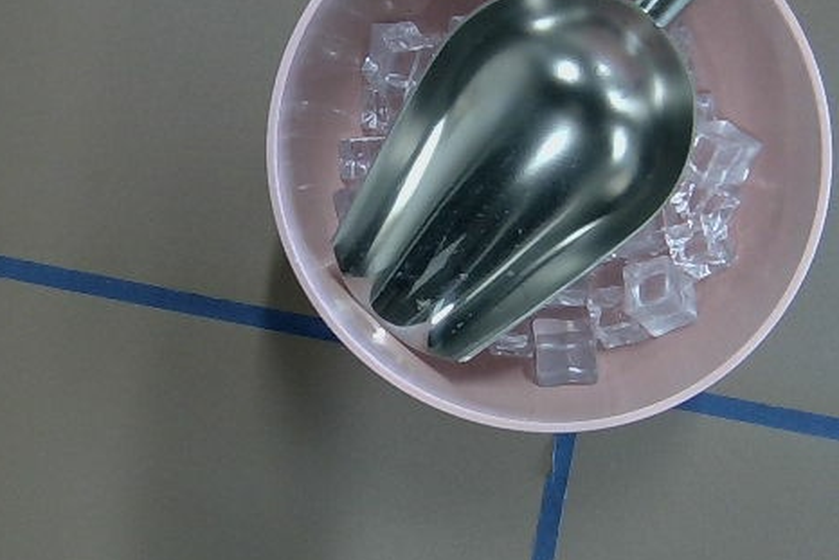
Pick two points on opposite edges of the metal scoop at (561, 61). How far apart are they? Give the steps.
Real span ≈ 9.0 cm
Opposite edges: (480, 8), (690, 147)
Span in pixels = √((690 - 480)² + (147 - 8)²) = 252 px
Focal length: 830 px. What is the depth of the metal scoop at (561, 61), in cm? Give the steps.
Distance = focal length × real span / span in pixels = 830 × 9.0 / 252 = 29.6 cm
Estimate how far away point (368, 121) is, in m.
0.36
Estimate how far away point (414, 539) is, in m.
0.38
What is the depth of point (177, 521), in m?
0.39
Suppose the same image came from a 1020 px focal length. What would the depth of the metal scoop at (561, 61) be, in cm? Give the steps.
Distance = focal length × real span / span in pixels = 1020 × 9.0 / 252 = 36.4 cm
